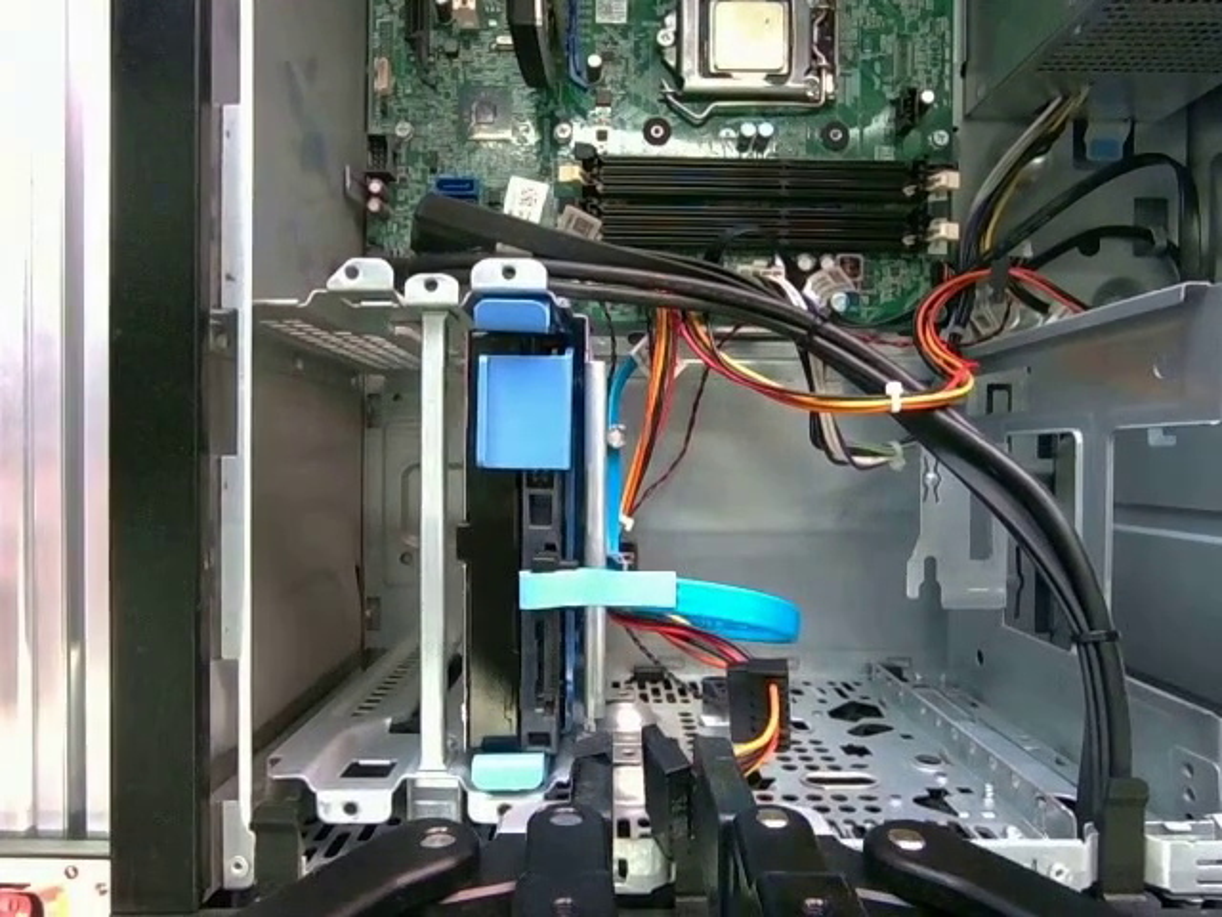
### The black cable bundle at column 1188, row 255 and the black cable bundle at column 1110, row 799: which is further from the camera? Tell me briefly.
The black cable bundle at column 1188, row 255, I'd say.

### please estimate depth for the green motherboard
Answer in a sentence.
The depth is 31.1 cm.

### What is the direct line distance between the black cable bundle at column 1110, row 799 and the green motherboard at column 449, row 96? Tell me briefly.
Around 32.3 cm.

